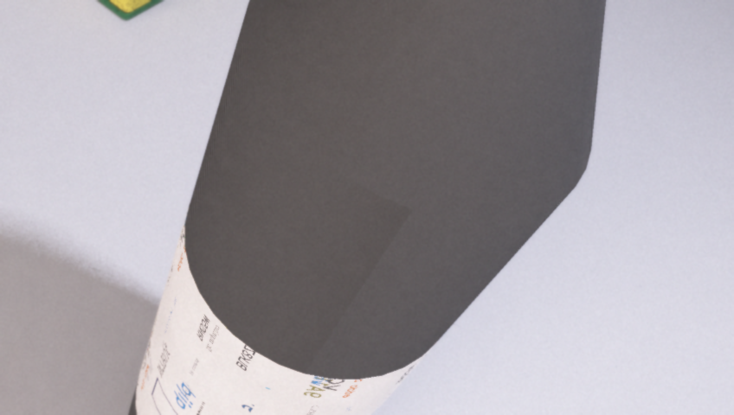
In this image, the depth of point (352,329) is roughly 19.3 centimeters.
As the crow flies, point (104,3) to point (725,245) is 45.9 centimeters.
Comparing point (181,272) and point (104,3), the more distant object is point (104,3).
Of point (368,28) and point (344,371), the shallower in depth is point (368,28).
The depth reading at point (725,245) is 56.4 centimeters.
